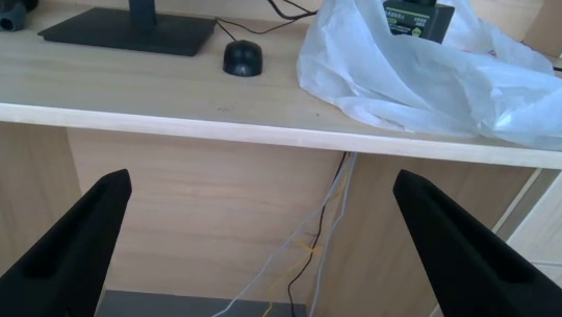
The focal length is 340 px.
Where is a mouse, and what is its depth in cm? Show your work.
Location: (244, 55)
Opposite edges: (224, 56), (262, 60)
Apparent span = √((262 − 224)² + (60 − 56)²) = 38 px
True span ≈ 4.7 cm
Distance = focal length × true span / apparent span = 340 × 4.7 / 38 = 42.1 cm
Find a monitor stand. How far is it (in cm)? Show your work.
Location: (139, 30)
Opposite edges: (72, 17), (211, 32)
Apparent span = √((211 − 72)² + (32 − 17)²) = 140 px
True span ≈ 22.1 cm
Distance = focal length × true span / apparent span = 340 × 22.1 / 140 = 53.7 cm
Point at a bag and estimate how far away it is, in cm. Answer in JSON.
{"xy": [470, 87], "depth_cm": 24.4}
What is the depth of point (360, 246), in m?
0.739
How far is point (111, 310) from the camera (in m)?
1.130
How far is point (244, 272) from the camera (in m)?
1.100
